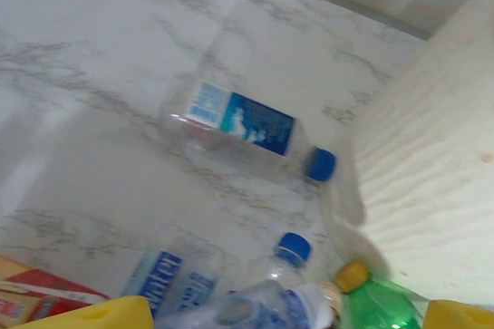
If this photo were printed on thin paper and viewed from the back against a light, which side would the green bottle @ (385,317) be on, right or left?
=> Left.
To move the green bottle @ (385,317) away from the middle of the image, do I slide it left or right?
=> Right.
